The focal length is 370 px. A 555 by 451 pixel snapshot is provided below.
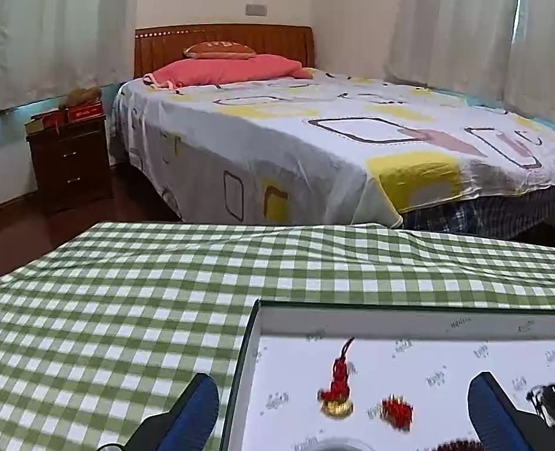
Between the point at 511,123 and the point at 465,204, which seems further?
the point at 511,123

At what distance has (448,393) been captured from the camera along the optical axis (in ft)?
0.785

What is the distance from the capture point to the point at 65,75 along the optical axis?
181.6 centimetres

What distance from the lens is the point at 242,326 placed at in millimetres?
321

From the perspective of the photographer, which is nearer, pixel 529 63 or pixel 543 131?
pixel 543 131

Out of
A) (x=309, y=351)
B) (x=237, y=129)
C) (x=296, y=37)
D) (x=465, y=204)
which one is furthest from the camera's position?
(x=296, y=37)

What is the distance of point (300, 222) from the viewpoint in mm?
670

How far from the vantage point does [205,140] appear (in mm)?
966

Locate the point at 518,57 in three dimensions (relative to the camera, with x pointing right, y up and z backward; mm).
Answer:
(1094, 870, -1376)

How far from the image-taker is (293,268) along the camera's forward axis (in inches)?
15.38

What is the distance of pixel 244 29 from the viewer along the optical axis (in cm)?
238.7

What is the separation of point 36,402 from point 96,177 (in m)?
1.911

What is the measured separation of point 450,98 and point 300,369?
1.733 m

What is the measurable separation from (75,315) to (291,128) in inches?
20.47

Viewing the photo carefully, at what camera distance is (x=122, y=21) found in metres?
1.842

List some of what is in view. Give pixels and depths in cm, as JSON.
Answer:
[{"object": "small red ornament", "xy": [397, 412], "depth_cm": 21.8}, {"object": "tray", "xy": [422, 315], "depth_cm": 28.7}, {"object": "green-and-white gingham tablecloth", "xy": [105, 315], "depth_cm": 33.7}]

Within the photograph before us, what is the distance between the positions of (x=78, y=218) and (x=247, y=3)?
6.019 ft

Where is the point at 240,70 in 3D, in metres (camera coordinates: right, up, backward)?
(-0.239, 0.881, -1.975)
